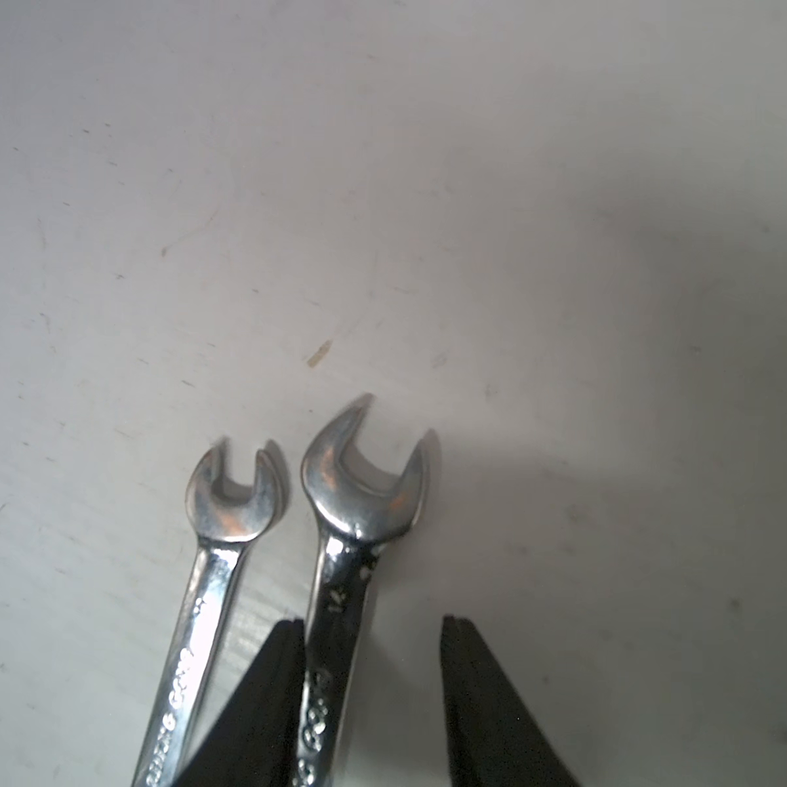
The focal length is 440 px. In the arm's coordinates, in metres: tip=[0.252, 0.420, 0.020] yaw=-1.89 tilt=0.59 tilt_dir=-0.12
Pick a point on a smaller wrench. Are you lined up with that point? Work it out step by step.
Smaller wrench: pixel (237, 509)
Spot straight below the gripper: (372, 629)
Error right in the image ~ -0.033 m
Error up in the image ~ 0.025 m
Image right, in the arm's axes = (cos(yaw), sin(yaw)) = (cos(-1.89), sin(-1.89)) = (-0.314, -0.949)
Image up, in the arm's axes = (-sin(yaw), cos(yaw)) = (0.949, -0.314)
Move = error right * image right + error up * image up = -0.033 * (-0.314, -0.949) + 0.025 * (0.949, -0.314) = (0.034, 0.023) m
Goal = tip + move = (0.252, 0.420) + (0.034, 0.023) = (0.286, 0.443) m
Distance to move = sqrt(0.034**2 + 0.023**2) = 0.041 m
Lined up (within 0.02 m)? 0.041 >= 0.02, so no
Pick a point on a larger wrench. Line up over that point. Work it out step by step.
Larger wrench: pixel (366, 490)
Spot straight below the gripper: (372, 629)
Error right in the image ~ -0.001 m
Error up in the image ~ 0.029 m
Image right, in the arm's axes = (cos(yaw), sin(yaw)) = (cos(-1.89), sin(-1.89)) = (-0.314, -0.949)
Image up, in the arm's axes = (-sin(yaw), cos(yaw)) = (0.949, -0.314)
Move = error right * image right + error up * image up = -0.001 * (-0.314, -0.949) + 0.029 * (0.949, -0.314) = (0.028, -0.008) m
Goal = tip + move = (0.252, 0.420) + (0.028, -0.008) = (0.280, 0.412) m
Distance to move = sqrt(0.028**2 + (-0.008)**2) = 0.029 m
Lined up already (within 0.02 m)? 0.029 >= 0.02, so no
